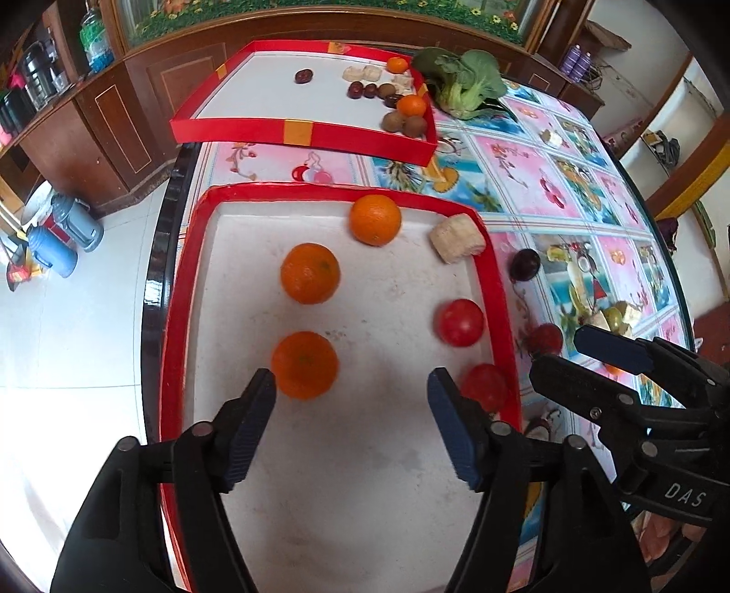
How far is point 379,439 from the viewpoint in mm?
153

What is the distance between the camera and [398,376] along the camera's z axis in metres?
0.168

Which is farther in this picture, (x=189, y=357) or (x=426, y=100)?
(x=426, y=100)

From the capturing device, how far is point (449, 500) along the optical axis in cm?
14.2

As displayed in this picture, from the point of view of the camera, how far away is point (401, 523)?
0.133 meters

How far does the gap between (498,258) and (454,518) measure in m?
0.208

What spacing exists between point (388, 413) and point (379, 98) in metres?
0.337

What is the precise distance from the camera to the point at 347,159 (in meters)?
0.239

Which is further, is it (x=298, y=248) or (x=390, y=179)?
(x=390, y=179)

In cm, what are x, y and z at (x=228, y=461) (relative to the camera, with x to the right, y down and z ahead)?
(-3.4, 4.6, 6.4)

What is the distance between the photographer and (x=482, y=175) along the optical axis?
25.5 centimetres

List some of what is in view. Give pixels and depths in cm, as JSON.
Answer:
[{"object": "red tray", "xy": [176, 319], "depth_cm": 13.5}]

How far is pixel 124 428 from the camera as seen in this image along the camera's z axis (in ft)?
2.359

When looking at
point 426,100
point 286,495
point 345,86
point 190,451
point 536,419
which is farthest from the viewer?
point 345,86

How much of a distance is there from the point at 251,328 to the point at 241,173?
0.458 ft

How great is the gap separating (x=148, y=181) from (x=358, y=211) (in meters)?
1.415

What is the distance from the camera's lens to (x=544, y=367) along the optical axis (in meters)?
0.097

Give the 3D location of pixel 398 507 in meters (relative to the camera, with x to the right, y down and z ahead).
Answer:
(0.030, 0.129, 0.138)
